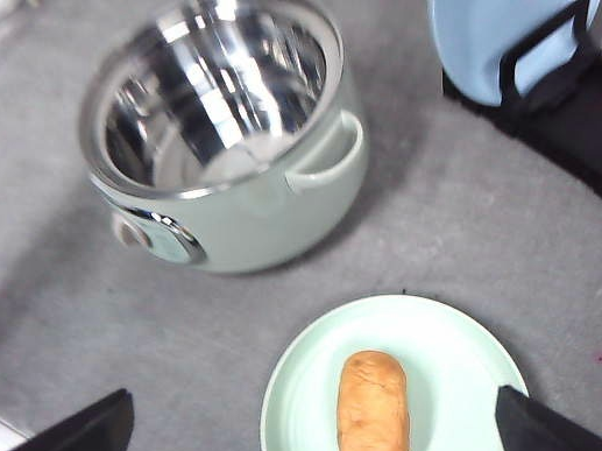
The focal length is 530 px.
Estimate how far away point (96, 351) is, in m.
0.510
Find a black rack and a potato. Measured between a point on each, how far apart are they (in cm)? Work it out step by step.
Black rack: at (575, 128), depth ≈ 48.9 cm
Potato: at (370, 410), depth ≈ 36.9 cm
Difference in the image plane ≈ 30.6 cm
Depth difference = 48.9 - 36.9 = 12.0 cm
Straight-line distance = sqrt(difference in the image plane^2 + depth difference^2) = sqrt(30.6^2 + 12.0^2) = 32.9 cm
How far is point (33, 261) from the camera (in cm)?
58.7
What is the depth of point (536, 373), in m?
0.404
